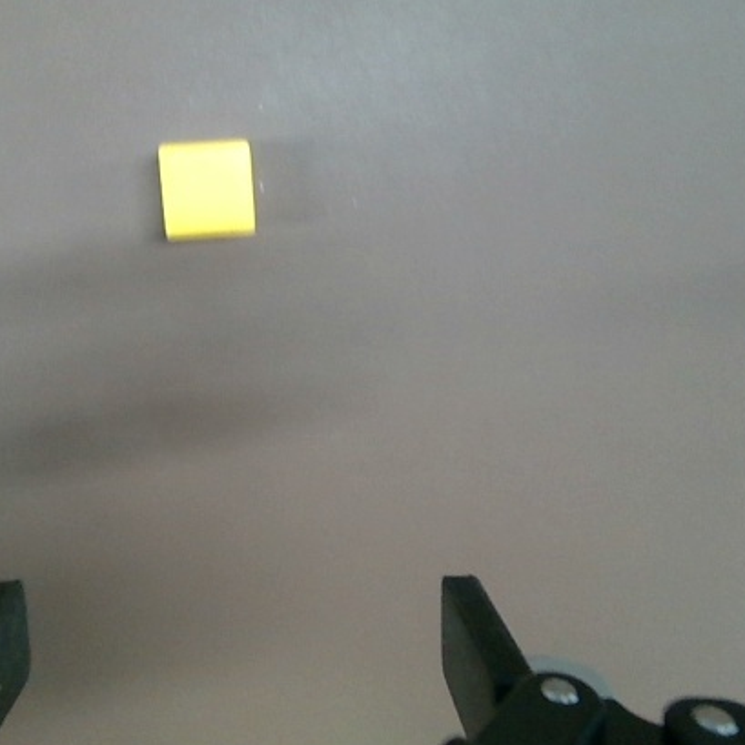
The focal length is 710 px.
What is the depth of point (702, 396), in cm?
47.5
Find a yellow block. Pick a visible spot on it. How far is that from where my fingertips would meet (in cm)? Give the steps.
Where the fingertips would meet: at (235, 591), depth ≈ 16.4 cm
Yellow block: at (206, 177), depth ≈ 38.6 cm
Forward = object depth - fingertip depth = 38.6 - 16.4 = 22.2 cm
Right of the fingertips ≈ -3.0 cm
Down from the fingertips ≈ -14.6 cm
Straight-line distance = sqrt(forward^2 + right^2 + down^2) = sqrt(22.2^2 + (-3.0)^2 + (-14.6)^2) = 26.7 cm
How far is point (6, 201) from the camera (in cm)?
42.3
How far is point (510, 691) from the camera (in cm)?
11.0
